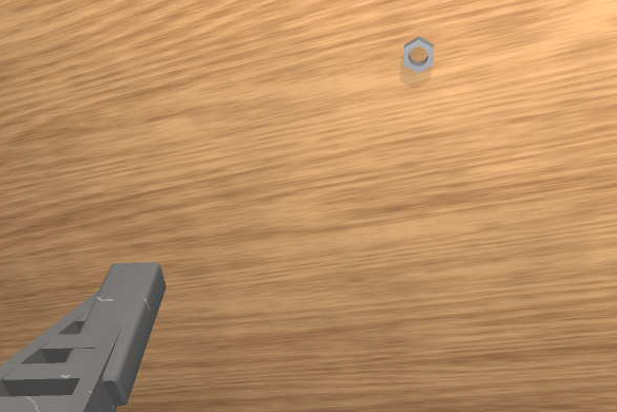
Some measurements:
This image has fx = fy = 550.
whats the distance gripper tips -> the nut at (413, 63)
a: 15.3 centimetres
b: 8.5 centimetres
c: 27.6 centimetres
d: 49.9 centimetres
c
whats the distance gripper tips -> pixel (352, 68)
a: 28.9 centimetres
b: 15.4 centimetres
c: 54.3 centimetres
a
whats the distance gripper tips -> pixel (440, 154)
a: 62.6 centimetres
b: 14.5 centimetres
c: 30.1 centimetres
c
